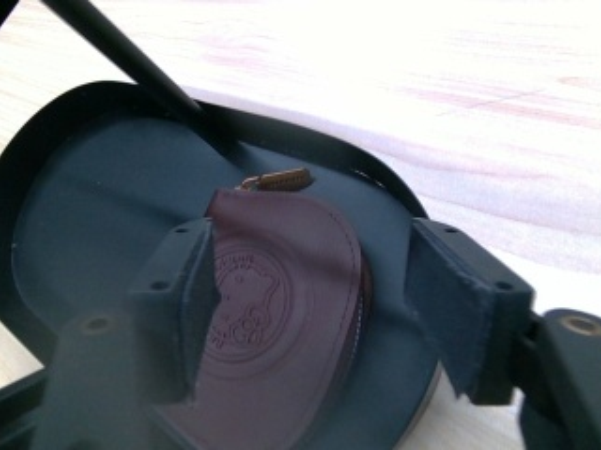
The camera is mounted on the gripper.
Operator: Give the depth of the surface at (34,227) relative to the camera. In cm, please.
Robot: about 27.1 cm
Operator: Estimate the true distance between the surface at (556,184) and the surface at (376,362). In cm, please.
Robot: about 10.2 cm
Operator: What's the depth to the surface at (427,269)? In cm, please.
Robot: about 9.4 cm
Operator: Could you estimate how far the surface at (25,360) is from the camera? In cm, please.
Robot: about 23.1 cm
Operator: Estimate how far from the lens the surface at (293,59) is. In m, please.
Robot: about 0.244 m
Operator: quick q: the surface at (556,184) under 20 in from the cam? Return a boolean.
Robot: true
